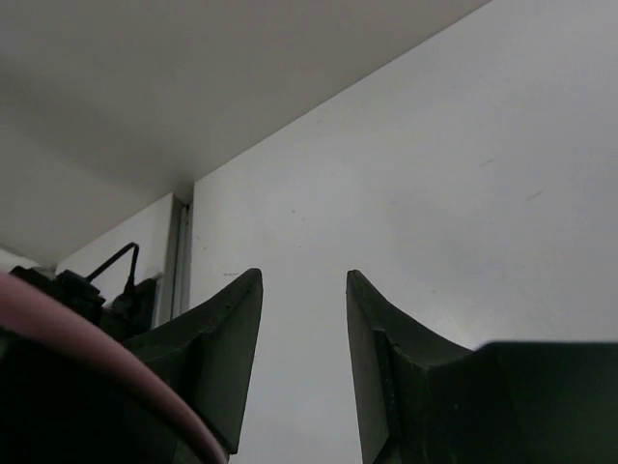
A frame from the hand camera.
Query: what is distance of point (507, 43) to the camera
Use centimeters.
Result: 49.8 centimeters
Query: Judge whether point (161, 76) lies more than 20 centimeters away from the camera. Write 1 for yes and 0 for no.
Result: 1
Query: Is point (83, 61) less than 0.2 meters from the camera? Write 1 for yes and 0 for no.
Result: 0
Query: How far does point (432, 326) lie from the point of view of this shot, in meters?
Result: 0.305 meters
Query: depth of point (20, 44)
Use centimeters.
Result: 48.1 centimeters
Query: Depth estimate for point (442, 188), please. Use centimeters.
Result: 39.2 centimeters
